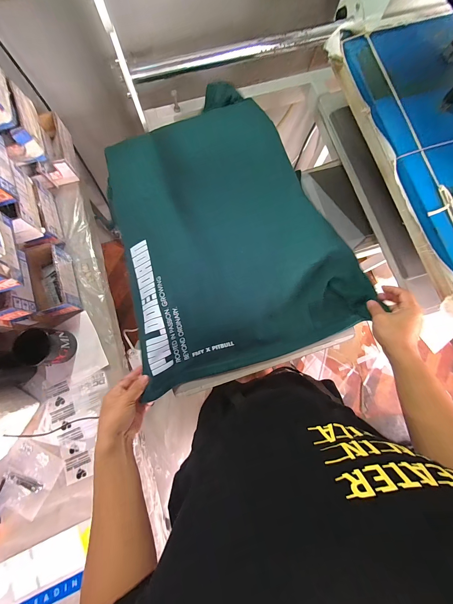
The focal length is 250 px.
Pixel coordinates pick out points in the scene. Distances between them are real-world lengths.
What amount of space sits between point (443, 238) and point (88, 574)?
72.2 cm

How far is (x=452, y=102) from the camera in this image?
1.484 ft

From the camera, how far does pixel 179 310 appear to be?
1.574 ft

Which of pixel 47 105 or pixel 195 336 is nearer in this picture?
pixel 195 336

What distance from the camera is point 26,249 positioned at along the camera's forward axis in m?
0.61

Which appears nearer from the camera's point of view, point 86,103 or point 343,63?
point 343,63

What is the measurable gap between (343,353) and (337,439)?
1204 millimetres

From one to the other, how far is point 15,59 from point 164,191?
0.52 metres

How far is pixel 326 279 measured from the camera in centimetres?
52.0

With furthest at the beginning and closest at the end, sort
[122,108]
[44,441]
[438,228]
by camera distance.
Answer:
1. [122,108]
2. [44,441]
3. [438,228]

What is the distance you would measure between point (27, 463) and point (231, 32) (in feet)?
4.07

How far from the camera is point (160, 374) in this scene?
0.47m

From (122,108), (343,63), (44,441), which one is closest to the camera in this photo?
(343,63)

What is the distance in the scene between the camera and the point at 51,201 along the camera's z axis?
0.66 m

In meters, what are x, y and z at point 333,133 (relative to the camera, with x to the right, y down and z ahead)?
(0.269, -0.425, 0.624)

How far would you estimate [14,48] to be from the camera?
56.6cm

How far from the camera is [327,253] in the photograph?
529 millimetres

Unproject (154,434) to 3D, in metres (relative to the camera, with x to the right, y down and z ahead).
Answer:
(-0.223, 0.410, 0.768)

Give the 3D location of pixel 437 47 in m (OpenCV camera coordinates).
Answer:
(0.416, -0.502, 0.490)

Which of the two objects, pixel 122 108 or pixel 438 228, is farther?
pixel 122 108

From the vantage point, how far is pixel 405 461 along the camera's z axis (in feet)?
0.74

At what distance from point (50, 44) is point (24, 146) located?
267 millimetres

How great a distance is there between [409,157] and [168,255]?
0.48m
